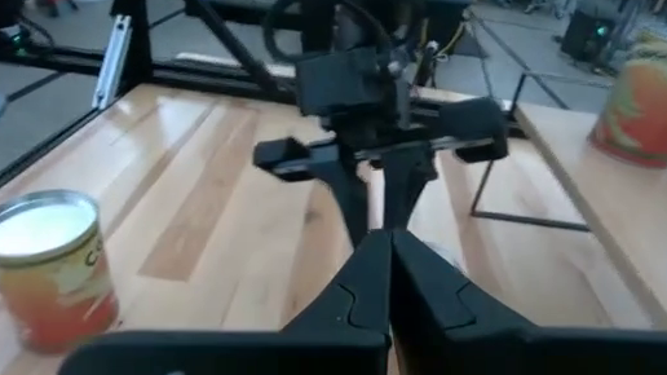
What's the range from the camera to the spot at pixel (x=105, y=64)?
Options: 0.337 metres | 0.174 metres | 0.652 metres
0.652 metres
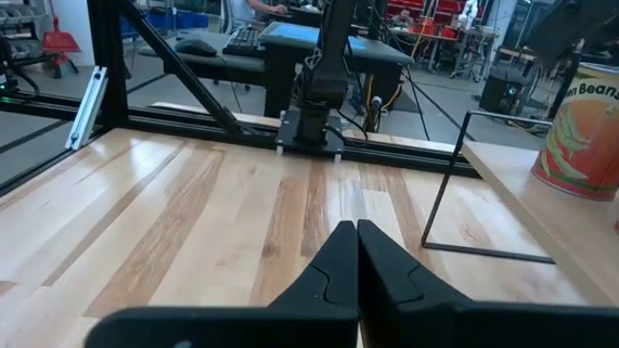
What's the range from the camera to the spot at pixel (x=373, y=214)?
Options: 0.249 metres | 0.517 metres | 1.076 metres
0.517 metres
